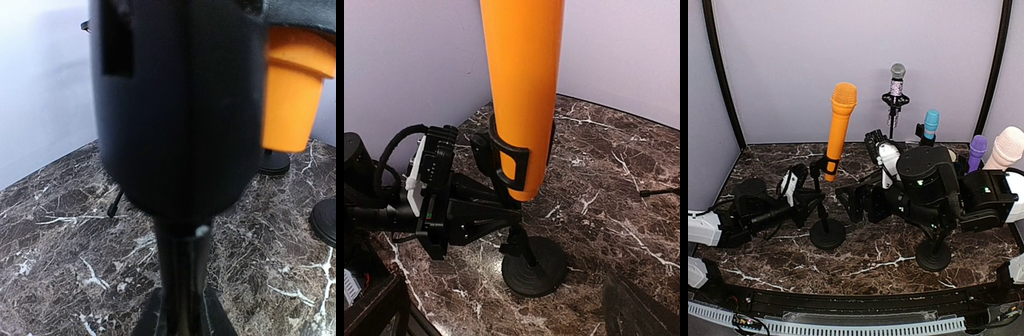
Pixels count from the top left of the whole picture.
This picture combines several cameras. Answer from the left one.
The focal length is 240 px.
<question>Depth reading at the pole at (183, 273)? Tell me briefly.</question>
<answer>Roughly 0.051 m.</answer>
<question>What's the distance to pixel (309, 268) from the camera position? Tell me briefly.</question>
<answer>Pixel (309, 268) sits about 0.280 m away.</answer>
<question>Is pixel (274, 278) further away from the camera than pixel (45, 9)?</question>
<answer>no</answer>
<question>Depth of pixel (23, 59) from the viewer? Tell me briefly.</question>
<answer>About 0.422 m.</answer>
